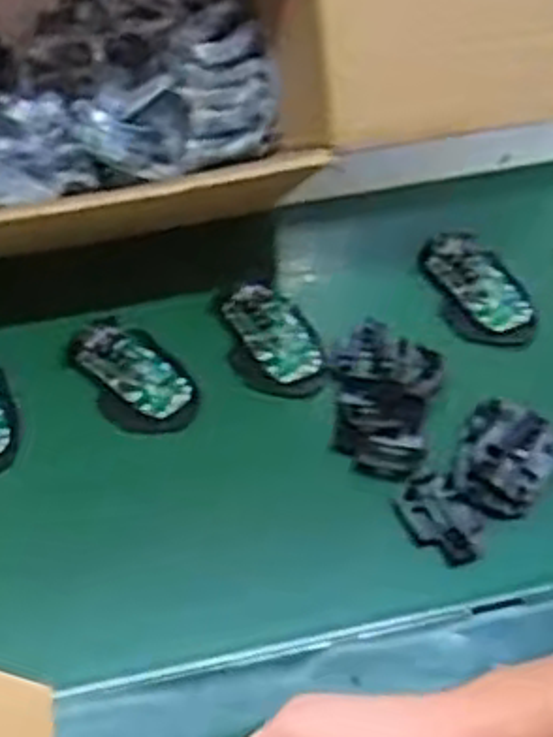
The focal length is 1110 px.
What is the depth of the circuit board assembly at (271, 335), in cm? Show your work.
Opposite edges: (244, 283), (298, 386)
True size ≈ 9.2 cm
Apparent size = √((298 - 244)² + (386 - 283)²) = 116 px
Distance from the camera = focal length × true size / apparent size = 1110 × 9.2 / 116 = 88.0 cm
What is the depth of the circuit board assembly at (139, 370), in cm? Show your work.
Opposite edges: (80, 329), (182, 414)
True size ≈ 10.3 cm
Apparent size = √((182 - 80)² + (414 - 329)²) = 133 px
Distance from the camera = focal length × true size / apparent size = 1110 × 10.3 / 133 = 86.0 cm
